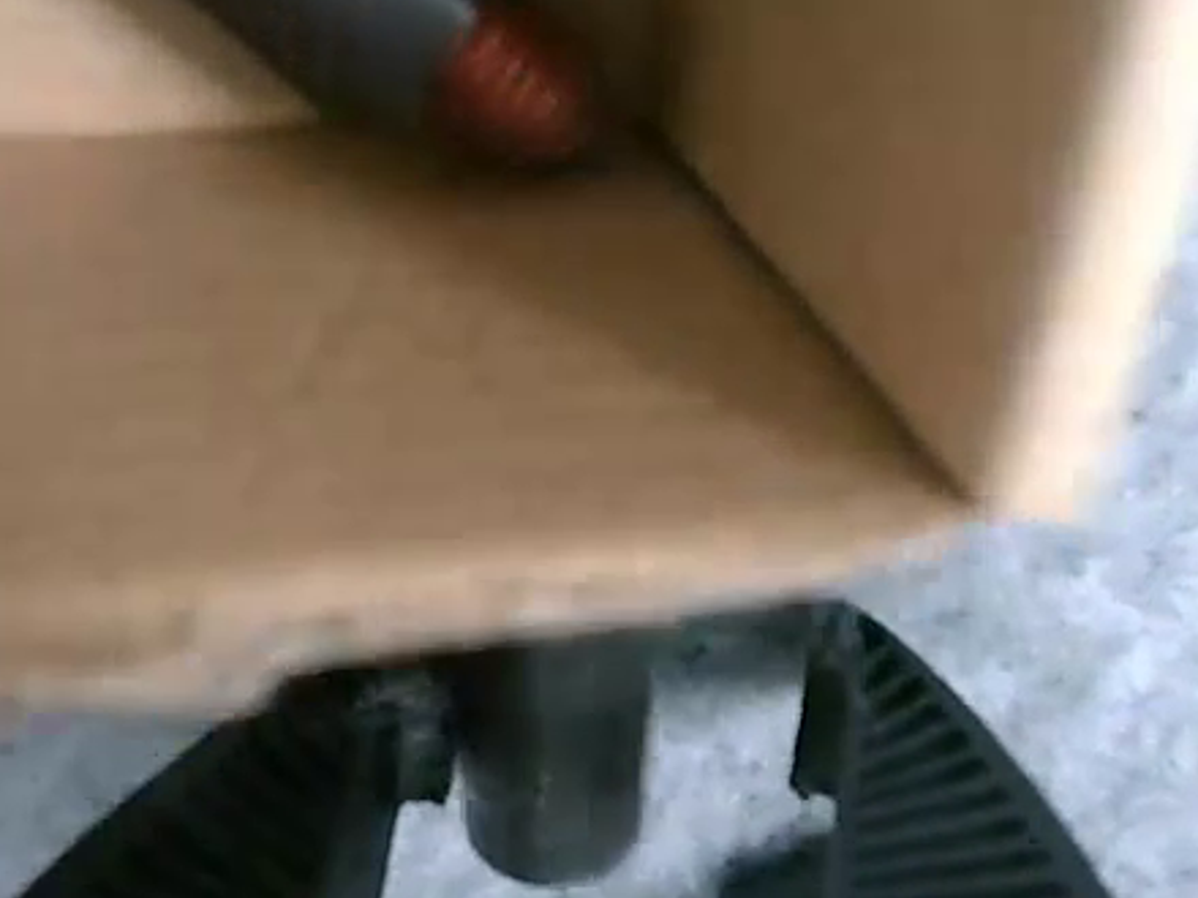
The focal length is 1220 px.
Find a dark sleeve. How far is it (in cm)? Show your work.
Pixel: (551, 757)
Edges: (462, 771), (646, 754)
Size in pixels = sqrt((646 - 462)^2 + (771 - 754)^2) = 185 px
True size ≈ 1.6 cm
Depth = focal length * true size / size in pixels = 1220 * 1.6 / 185 = 10.6 cm
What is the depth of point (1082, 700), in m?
0.13
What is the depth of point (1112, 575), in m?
0.12
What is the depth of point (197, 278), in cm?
6.8
